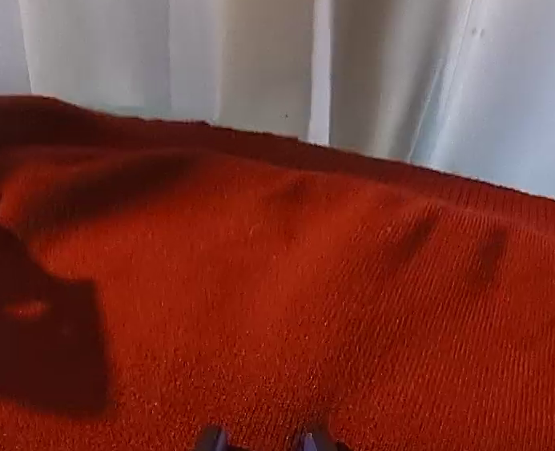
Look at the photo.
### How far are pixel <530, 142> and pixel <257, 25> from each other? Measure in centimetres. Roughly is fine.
Somewhere around 20 centimetres.

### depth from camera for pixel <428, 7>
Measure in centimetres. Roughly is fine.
Looks like 34 centimetres.

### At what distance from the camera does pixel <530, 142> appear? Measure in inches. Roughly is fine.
16 inches.

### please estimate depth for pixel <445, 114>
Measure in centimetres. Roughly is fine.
It's 40 centimetres away.

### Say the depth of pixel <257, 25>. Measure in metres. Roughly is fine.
Its depth is about 0.36 metres.

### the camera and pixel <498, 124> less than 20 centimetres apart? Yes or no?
No

